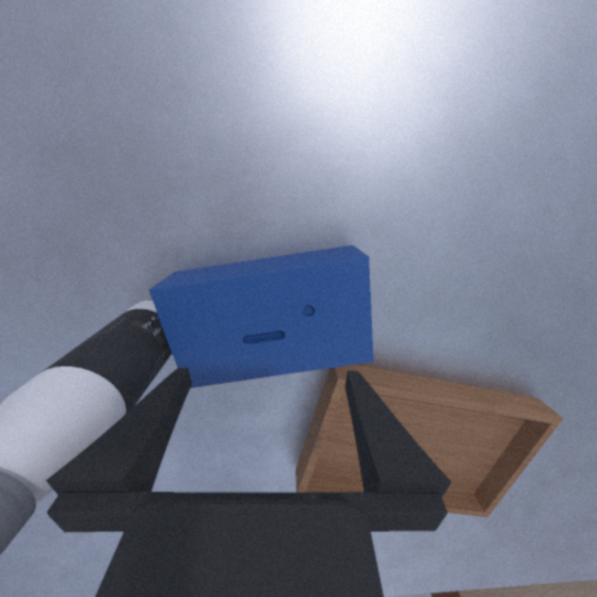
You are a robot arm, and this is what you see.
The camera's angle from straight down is 21 degrees.
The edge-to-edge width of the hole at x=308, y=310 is 8 mm.
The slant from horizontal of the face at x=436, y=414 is 0 degrees.
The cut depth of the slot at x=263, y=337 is 6 mm.
